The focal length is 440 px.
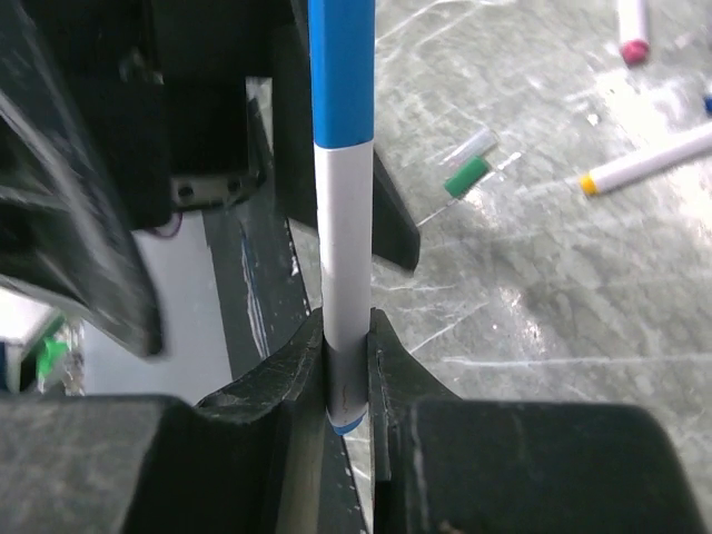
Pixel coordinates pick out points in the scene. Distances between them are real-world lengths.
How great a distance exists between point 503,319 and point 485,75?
17.4 cm

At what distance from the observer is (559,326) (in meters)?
0.25

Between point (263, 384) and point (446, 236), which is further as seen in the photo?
point (446, 236)

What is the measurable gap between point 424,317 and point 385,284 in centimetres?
4.4

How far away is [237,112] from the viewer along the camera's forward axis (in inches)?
6.71

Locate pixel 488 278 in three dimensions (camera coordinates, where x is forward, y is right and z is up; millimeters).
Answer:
(281, 80, -9)

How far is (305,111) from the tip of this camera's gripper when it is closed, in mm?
73

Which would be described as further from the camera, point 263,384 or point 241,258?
point 241,258

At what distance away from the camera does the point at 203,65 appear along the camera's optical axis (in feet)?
0.49

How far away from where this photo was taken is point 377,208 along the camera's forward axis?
135mm

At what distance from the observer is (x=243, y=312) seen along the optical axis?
438mm

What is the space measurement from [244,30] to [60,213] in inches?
3.74

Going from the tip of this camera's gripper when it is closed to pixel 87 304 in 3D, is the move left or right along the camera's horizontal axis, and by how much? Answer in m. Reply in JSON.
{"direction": "left", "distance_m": 0.057}

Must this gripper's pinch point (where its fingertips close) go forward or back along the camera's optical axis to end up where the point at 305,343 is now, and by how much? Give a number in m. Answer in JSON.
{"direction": "back", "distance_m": 0.039}

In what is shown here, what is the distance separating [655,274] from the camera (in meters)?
0.22

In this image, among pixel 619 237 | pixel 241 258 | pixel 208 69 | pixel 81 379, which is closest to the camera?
pixel 208 69

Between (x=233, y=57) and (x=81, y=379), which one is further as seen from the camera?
(x=81, y=379)

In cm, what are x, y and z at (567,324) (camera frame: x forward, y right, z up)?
(24.5, 11.5, -3.4)

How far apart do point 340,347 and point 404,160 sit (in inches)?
10.15

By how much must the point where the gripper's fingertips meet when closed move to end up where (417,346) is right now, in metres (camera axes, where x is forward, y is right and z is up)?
(0.157, 0.043, -0.039)

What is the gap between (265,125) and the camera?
47.1 cm

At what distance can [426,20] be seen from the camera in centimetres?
35.5

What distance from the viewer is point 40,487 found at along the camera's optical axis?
3.0 cm

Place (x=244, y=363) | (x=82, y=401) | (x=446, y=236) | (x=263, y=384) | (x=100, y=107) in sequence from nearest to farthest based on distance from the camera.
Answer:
(x=82, y=401) < (x=263, y=384) < (x=100, y=107) < (x=446, y=236) < (x=244, y=363)

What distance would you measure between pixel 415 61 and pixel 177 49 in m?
0.25

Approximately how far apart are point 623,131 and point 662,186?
39mm

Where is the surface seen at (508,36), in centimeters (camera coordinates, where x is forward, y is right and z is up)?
(30.3, 10.1, 15.9)
